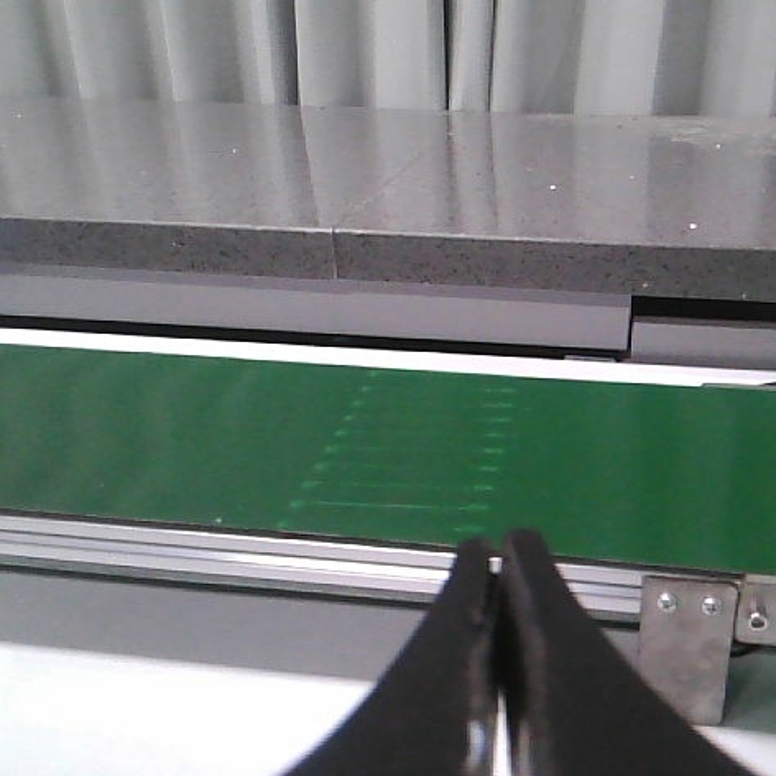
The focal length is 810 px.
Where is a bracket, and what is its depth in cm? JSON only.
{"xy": [686, 612], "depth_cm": 29.9}
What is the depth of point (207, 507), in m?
0.332
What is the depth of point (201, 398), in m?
0.417
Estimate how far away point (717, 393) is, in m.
0.423
